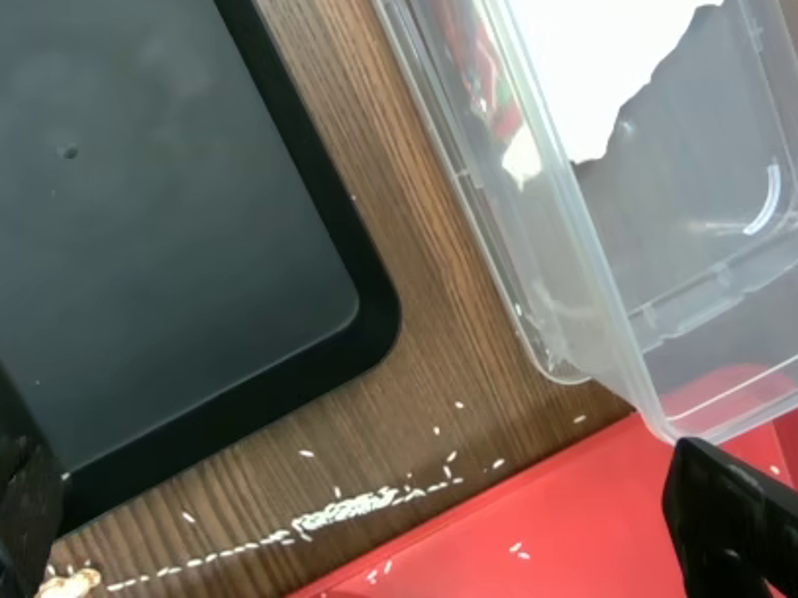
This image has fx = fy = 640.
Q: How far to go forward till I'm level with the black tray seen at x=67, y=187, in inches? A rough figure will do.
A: 7 in
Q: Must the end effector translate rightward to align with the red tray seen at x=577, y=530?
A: Yes
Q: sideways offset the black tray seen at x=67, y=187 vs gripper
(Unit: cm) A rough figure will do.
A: Left by 12 cm
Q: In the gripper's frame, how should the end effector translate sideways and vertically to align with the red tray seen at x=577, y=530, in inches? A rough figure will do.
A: Right by 4 in; down by 8 in
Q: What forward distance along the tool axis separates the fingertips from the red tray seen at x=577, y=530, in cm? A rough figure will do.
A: 16 cm
